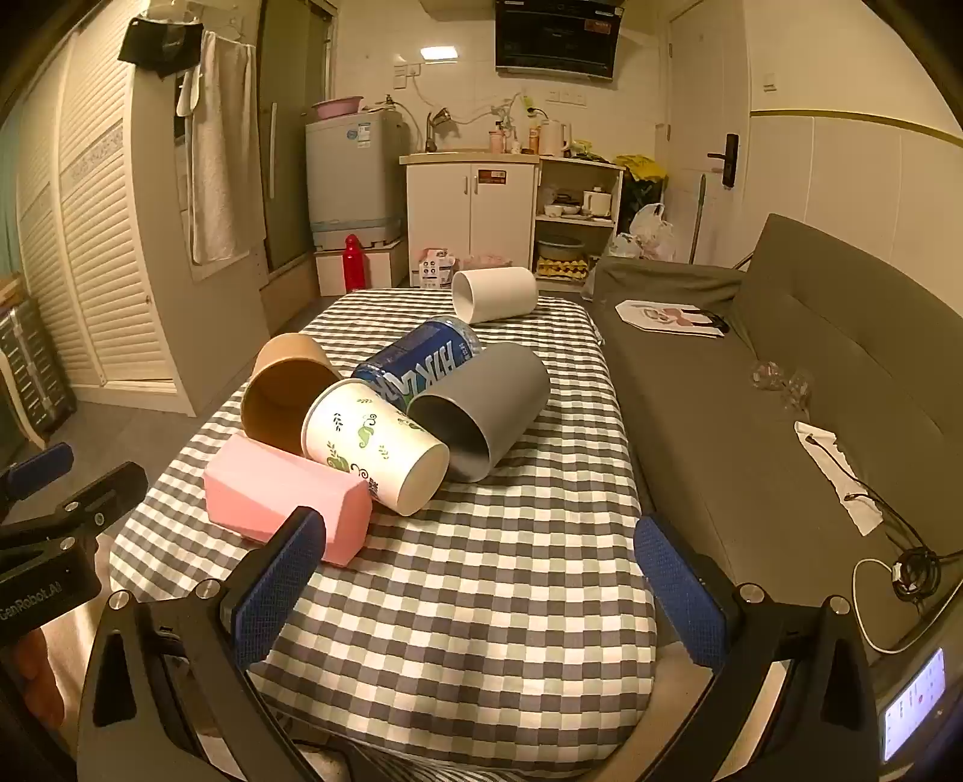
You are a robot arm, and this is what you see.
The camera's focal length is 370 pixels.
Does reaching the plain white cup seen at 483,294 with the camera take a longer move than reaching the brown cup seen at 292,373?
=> yes
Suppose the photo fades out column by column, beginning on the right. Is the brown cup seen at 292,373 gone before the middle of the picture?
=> no
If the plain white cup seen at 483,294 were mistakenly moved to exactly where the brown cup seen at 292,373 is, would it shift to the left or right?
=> left
